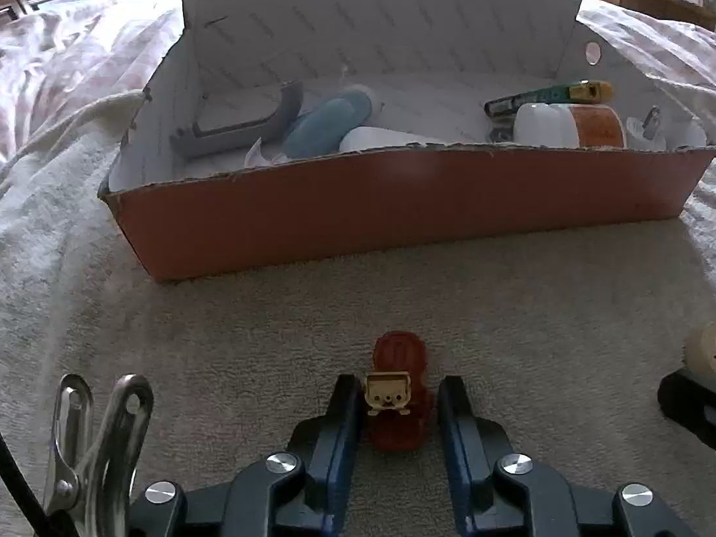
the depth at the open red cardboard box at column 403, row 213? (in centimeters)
Approximately 14.2 cm.
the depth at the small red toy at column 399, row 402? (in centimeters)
Approximately 11.1 cm.
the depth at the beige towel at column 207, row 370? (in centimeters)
Approximately 12.3 cm.
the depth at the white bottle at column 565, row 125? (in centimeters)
Approximately 14.9 cm.
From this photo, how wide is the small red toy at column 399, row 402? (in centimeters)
It measures about 1.9 cm.
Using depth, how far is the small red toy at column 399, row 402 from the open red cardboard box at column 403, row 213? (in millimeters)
Somewhere around 67 mm.
